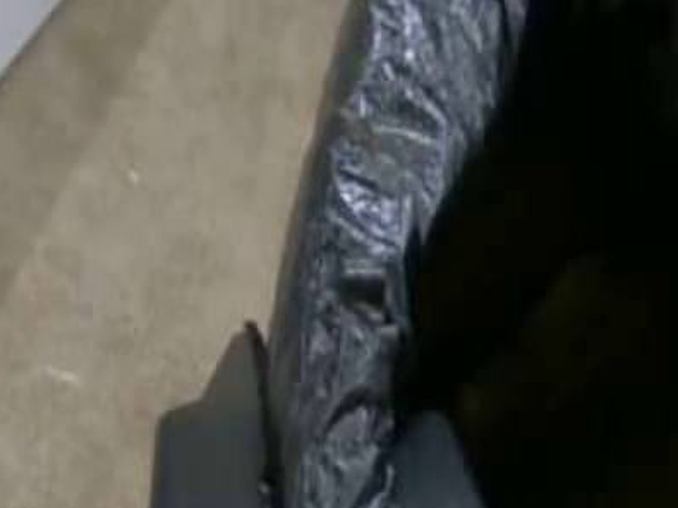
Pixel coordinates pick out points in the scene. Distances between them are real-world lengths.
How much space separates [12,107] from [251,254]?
35.4cm

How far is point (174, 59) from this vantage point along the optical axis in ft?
4.00

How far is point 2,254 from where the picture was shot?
0.82m

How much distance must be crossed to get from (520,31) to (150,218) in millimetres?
824

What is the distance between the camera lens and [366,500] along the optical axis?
96 mm

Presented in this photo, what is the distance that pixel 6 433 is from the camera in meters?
0.66

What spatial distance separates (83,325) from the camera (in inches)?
30.40

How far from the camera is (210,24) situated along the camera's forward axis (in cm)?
133.6

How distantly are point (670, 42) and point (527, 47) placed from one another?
0.03m

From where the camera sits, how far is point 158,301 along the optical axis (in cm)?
82.6

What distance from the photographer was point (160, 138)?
3.463ft

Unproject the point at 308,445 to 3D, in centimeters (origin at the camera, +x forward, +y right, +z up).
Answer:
(9.8, -0.4, -1.7)

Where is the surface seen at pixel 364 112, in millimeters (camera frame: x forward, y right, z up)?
(116, 3, 14)

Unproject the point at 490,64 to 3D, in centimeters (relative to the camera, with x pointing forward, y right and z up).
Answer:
(12.8, 2.1, 2.0)

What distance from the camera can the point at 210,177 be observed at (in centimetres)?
101.8
